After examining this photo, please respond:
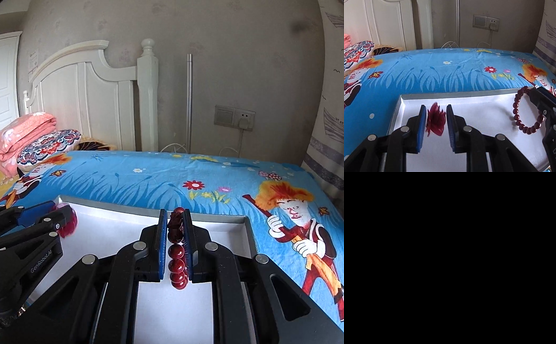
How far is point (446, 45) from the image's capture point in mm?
674

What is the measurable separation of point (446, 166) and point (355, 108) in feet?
0.723

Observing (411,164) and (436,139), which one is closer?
(411,164)

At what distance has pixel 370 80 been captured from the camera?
0.241 meters

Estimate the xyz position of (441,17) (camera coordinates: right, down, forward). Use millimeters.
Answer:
(-45, -429, 594)

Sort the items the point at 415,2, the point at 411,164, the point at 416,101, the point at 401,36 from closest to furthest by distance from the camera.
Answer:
the point at 411,164 → the point at 416,101 → the point at 415,2 → the point at 401,36

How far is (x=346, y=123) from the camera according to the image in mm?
145

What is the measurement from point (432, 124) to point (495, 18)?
709mm

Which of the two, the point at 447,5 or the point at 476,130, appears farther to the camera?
the point at 447,5

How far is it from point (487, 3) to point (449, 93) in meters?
0.642

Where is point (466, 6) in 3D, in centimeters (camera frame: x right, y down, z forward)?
(11.8, -47.2, 53.4)

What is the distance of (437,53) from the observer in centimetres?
34.6

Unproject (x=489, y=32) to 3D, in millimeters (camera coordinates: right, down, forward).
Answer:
(266, -340, 626)

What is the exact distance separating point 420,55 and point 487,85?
0.218 meters

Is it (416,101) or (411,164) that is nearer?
(411,164)

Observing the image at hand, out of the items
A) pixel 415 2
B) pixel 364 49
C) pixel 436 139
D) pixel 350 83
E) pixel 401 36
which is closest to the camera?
pixel 436 139

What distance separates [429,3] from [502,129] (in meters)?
0.678

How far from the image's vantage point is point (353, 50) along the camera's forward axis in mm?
431

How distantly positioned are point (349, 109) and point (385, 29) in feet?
2.251

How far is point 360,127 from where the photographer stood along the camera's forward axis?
148mm

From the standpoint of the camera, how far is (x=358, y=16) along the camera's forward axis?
0.519 m

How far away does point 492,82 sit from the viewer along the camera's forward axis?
0.844 feet

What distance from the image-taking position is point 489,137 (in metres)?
0.076
